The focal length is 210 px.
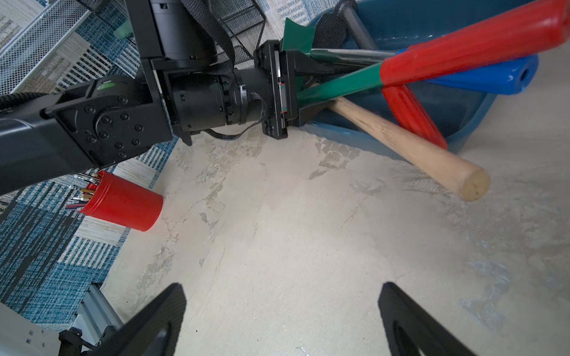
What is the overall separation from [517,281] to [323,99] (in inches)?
10.24

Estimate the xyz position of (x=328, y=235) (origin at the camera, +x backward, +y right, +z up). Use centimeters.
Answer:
(-31.8, 6.5, -7.9)

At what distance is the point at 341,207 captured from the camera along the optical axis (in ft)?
1.071

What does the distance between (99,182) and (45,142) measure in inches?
17.02

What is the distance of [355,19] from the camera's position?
0.368 m

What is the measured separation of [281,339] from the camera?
0.289 m

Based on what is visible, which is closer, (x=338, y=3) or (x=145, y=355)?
(x=145, y=355)

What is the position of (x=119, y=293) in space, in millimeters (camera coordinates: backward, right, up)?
(-537, -425, -276)

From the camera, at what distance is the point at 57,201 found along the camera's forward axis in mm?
568

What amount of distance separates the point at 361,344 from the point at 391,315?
0.194m

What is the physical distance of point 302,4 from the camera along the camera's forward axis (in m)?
0.507

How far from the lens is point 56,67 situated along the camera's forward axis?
0.551 m

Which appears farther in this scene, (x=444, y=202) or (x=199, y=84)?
(x=444, y=202)

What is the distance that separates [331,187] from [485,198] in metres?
0.183

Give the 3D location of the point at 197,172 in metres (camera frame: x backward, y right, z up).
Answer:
(-0.591, -0.245, 0.015)

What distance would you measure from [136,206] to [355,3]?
657 millimetres

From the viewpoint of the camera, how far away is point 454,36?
0.528 feet

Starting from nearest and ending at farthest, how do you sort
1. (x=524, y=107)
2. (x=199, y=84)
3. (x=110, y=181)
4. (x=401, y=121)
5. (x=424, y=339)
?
(x=424, y=339)
(x=199, y=84)
(x=401, y=121)
(x=524, y=107)
(x=110, y=181)

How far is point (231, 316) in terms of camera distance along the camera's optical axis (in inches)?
13.51

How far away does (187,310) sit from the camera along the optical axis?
0.395m

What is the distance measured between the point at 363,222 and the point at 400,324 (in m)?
0.222

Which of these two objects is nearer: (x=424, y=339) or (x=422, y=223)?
(x=424, y=339)

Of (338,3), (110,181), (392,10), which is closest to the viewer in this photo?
(392,10)
